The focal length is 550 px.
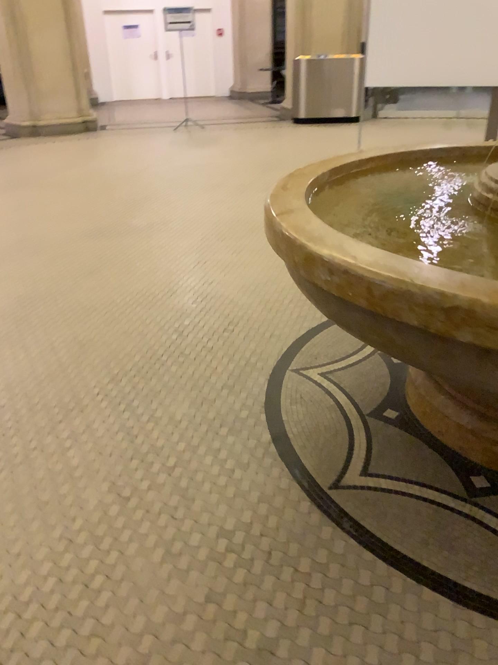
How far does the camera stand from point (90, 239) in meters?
4.03

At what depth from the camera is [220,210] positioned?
4617mm

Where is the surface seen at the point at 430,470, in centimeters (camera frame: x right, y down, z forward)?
(59, 47, 177)

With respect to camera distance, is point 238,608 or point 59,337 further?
point 59,337

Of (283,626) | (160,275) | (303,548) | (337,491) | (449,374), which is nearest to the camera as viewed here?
(449,374)

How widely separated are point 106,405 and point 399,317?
135cm

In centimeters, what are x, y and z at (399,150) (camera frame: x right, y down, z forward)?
(68, -78, 246)

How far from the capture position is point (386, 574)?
4.69 feet

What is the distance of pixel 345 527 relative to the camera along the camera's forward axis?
1571mm

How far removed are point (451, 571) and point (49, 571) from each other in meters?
1.06

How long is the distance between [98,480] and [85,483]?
1.6 inches

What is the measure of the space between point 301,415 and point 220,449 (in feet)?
1.13

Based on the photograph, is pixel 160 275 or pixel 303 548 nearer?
pixel 303 548

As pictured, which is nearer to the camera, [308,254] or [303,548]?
[308,254]

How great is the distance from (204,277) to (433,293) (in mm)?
2317

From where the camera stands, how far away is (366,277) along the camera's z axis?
47.6 inches

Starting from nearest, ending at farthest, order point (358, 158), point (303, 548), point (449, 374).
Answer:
1. point (449, 374)
2. point (303, 548)
3. point (358, 158)

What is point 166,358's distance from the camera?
8.09 ft

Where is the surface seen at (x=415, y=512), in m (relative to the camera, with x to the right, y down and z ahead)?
(0.49, 0.55, 1.62)

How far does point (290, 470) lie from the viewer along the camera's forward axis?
179 cm

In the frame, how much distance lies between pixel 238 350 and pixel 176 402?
47cm

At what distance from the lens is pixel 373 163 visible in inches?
91.7

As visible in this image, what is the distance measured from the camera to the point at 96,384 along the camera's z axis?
228 centimetres
